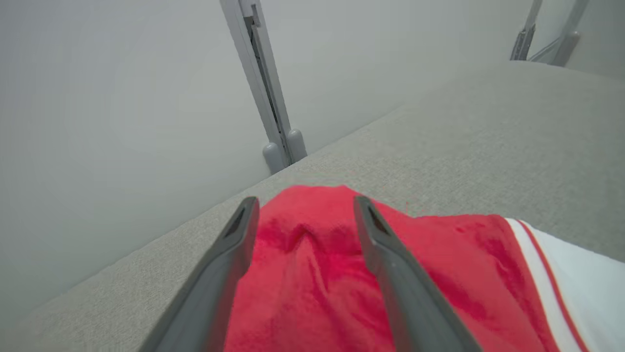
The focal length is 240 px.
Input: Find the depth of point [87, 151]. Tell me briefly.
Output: The depth of point [87, 151] is 374 millimetres.
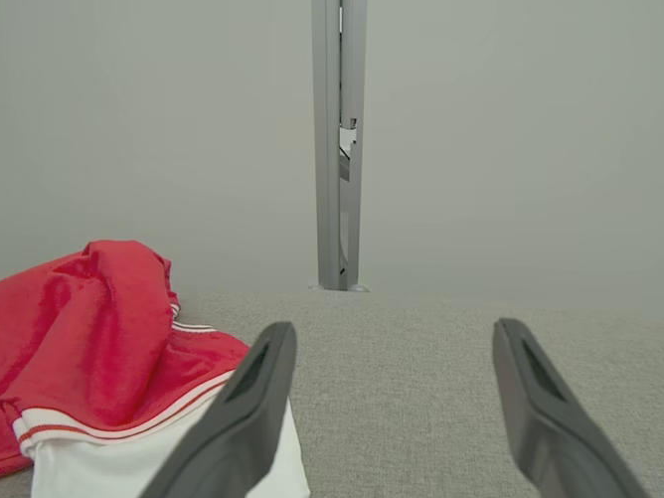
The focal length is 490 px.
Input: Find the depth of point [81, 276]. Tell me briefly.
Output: The depth of point [81, 276] is 373 millimetres.
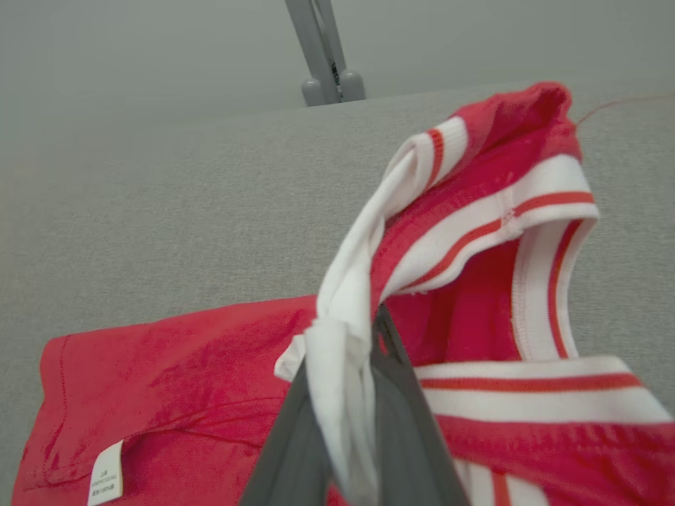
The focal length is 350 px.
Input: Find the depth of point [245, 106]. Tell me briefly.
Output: The depth of point [245, 106] is 702 millimetres.
